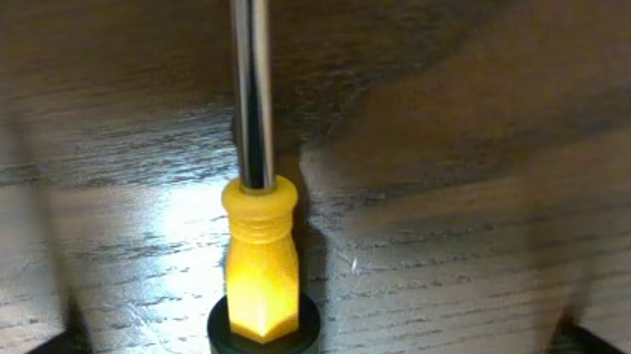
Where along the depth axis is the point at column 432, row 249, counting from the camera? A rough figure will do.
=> Roughly 9cm.
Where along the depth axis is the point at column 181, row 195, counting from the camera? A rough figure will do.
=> Roughly 8cm.
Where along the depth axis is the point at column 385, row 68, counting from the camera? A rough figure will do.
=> Roughly 7cm.
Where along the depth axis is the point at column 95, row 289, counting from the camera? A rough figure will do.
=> Roughly 9cm.
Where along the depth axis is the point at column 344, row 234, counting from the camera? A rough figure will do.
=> Roughly 8cm.
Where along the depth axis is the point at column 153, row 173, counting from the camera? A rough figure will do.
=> Roughly 8cm.
